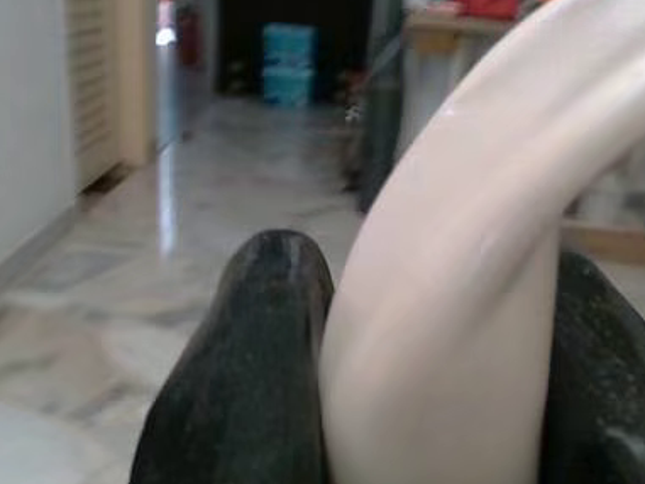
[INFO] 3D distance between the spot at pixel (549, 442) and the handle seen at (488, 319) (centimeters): 1.3
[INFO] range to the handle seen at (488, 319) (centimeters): 5.9
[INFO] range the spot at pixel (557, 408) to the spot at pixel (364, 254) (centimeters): 2.3
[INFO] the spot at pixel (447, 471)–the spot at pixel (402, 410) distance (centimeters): 0.7
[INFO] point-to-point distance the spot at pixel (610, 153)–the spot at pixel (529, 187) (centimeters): 1.3
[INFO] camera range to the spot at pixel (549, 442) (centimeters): 6.2
